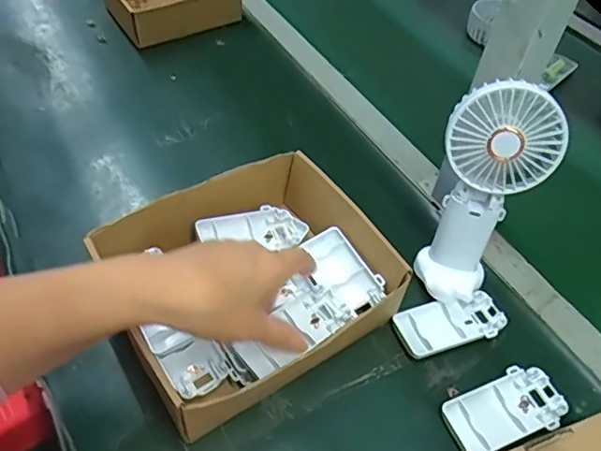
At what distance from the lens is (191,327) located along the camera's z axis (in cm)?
33.8

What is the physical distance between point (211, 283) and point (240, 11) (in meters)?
0.559

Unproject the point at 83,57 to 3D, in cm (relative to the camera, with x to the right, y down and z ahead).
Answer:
(-29.2, -22.7, 71.9)

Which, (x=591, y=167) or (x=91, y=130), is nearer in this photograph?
(x=91, y=130)

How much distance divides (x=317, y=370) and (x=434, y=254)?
15.4 cm

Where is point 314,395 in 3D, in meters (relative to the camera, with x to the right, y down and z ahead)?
(0.011, 0.136, 0.426)

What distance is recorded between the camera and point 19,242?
20.04 inches

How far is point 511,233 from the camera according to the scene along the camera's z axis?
2.768 ft

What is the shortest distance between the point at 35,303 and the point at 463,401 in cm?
31.9

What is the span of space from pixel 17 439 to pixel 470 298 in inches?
23.56

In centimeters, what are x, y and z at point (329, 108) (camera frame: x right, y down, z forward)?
(3.4, -14.0, 63.7)

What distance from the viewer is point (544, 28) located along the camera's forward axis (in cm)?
39.2

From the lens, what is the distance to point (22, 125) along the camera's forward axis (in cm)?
62.1

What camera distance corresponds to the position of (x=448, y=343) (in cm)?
45.4

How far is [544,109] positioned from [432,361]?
0.723ft

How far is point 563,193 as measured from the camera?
0.792 metres

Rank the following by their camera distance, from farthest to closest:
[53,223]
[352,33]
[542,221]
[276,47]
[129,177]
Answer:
[352,33] → [542,221] → [276,47] → [129,177] → [53,223]

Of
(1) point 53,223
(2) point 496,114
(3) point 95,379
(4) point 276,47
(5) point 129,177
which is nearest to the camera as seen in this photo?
(2) point 496,114

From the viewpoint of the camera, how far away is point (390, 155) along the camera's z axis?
606mm

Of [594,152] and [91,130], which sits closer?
[91,130]

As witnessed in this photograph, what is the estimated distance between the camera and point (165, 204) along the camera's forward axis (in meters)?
0.468

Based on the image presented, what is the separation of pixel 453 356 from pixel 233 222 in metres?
0.230

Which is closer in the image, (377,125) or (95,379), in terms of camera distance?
(95,379)
